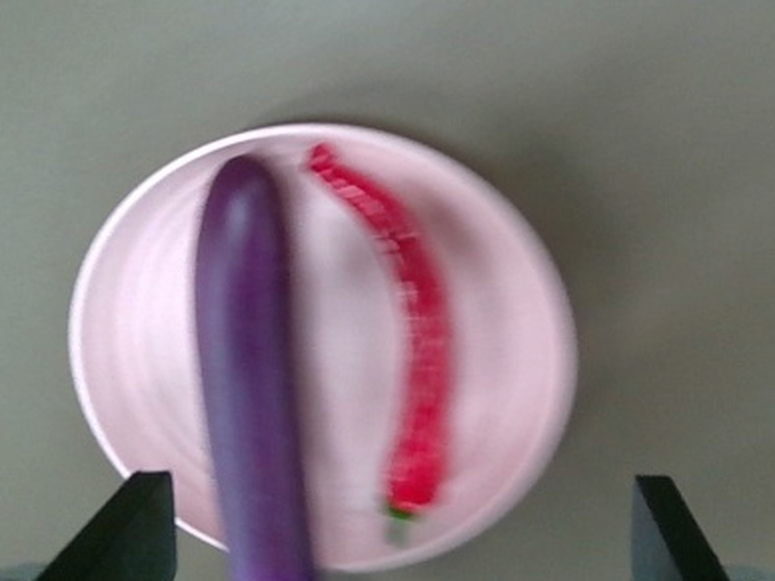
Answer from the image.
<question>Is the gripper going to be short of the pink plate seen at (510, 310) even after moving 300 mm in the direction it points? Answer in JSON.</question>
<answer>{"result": false}</answer>
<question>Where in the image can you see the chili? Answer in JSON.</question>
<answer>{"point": [428, 352]}</answer>
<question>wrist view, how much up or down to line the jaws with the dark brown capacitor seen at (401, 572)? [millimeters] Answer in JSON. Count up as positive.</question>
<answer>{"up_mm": null}</answer>
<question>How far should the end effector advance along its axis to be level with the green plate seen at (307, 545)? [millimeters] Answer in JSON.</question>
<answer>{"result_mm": null}</answer>
